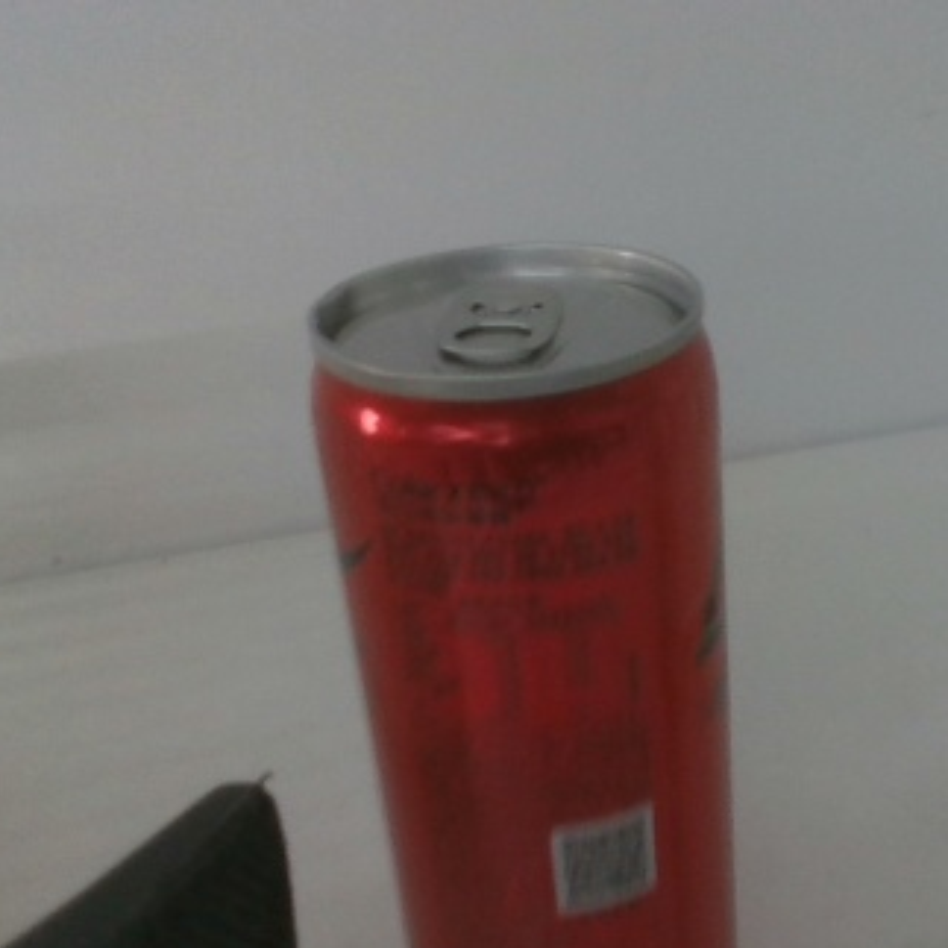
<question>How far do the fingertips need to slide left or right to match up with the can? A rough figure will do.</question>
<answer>Close to 2 cm left.</answer>
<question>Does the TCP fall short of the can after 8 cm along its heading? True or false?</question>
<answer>false</answer>
